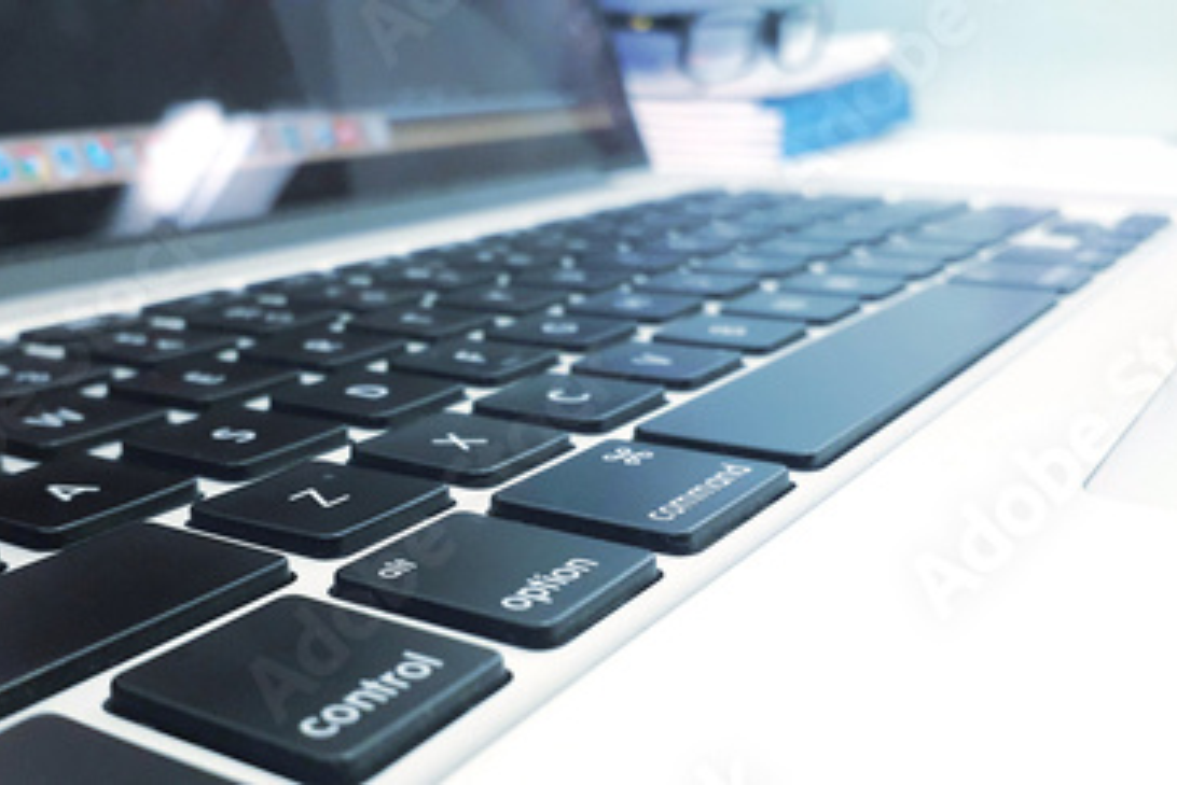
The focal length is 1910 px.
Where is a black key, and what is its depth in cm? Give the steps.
Position in the image: (848, 379)
Edge pixels: (648, 440), (1049, 295)
Apparent span = √((1049 - 648)² + (440 - 295)²) = 426 px
Physical span ≈ 5.6 cm
Depth = focal length × physical span / apparent span = 1910 × 5.6 / 426 = 25.1 cm
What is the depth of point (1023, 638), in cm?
19.1
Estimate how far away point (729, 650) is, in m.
0.180
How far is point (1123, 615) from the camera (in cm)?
19.5
